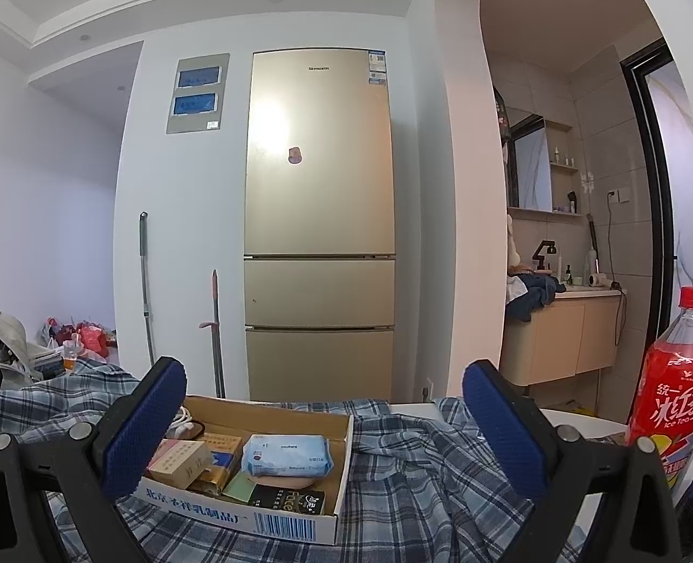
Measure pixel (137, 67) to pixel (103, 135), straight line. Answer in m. 1.81
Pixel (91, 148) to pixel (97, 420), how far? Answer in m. 3.58
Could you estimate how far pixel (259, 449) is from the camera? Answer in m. 0.28
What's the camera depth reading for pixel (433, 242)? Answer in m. 1.49
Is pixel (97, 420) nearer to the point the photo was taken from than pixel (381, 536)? No
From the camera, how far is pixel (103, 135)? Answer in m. 2.66
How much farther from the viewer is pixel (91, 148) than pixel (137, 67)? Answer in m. 1.06
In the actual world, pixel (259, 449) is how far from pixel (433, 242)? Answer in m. 1.35
